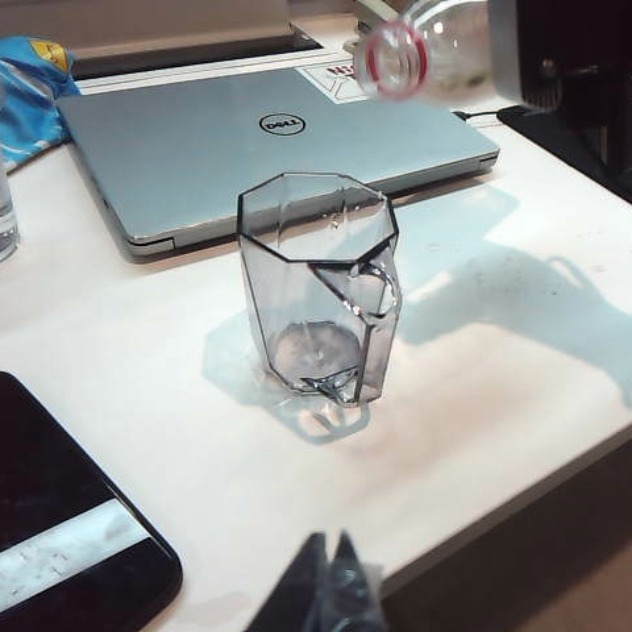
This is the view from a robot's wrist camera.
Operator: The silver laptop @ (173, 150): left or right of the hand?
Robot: Left
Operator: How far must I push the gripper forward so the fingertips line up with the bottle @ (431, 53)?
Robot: 9.6 in
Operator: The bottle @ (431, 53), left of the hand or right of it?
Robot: Right
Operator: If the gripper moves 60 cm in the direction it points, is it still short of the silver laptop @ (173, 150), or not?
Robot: Nope
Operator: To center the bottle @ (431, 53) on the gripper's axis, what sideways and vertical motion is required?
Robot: 1.1 in right, 2.0 in up
